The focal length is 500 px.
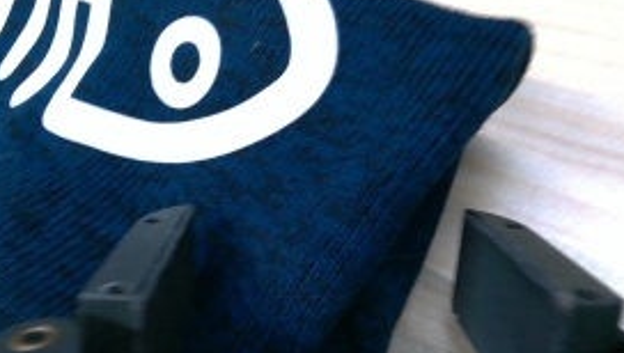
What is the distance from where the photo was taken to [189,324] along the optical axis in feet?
0.27

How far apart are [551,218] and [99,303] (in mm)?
104

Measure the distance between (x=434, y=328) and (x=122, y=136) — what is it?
81 millimetres

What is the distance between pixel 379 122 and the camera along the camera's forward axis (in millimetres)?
82

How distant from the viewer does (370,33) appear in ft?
0.33

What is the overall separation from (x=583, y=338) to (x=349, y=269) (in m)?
0.03

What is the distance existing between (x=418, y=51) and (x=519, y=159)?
0.05 metres

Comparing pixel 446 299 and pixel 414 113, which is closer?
pixel 414 113

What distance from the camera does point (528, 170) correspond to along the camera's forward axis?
0.13 m

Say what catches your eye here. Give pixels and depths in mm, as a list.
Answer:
- garment (136,161): 97 mm

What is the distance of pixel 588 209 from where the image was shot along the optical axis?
121 mm

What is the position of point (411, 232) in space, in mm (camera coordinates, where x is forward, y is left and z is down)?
(101, -20, 11)

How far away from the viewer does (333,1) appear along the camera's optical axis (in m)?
0.11

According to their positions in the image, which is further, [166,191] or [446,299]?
[446,299]

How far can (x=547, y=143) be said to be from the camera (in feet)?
0.43

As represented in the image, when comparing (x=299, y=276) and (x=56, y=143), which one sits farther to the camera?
(x=56, y=143)

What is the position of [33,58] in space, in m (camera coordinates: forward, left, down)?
(0.133, 0.076, -0.032)

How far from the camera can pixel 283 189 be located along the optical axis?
0.08 m
